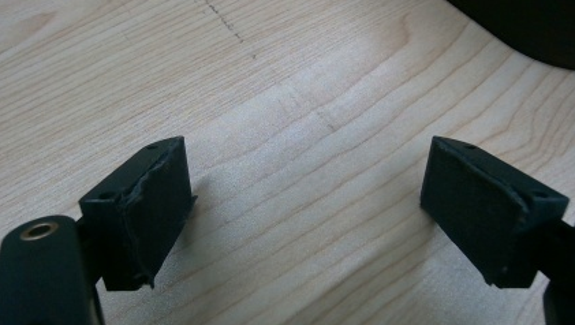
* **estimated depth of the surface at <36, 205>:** 9.7 cm
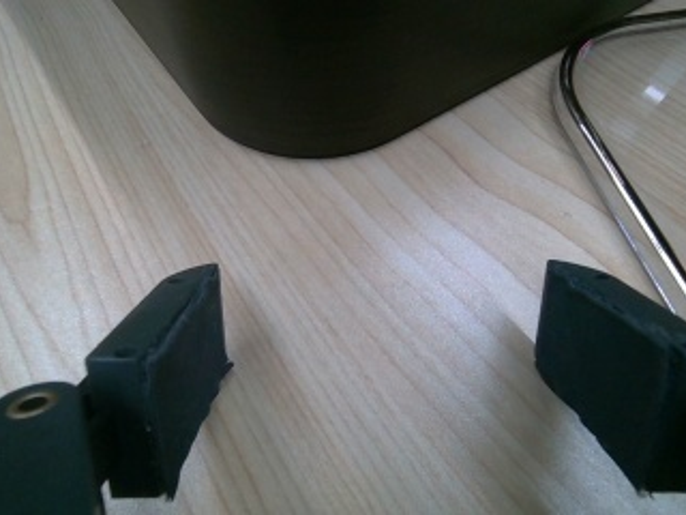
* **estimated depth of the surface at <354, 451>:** 9.4 cm
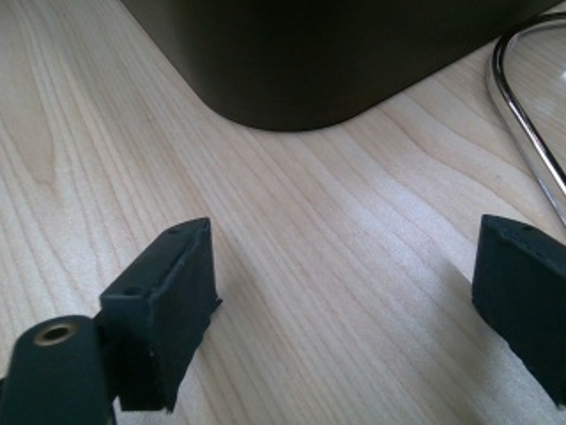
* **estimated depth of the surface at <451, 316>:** 9.7 cm
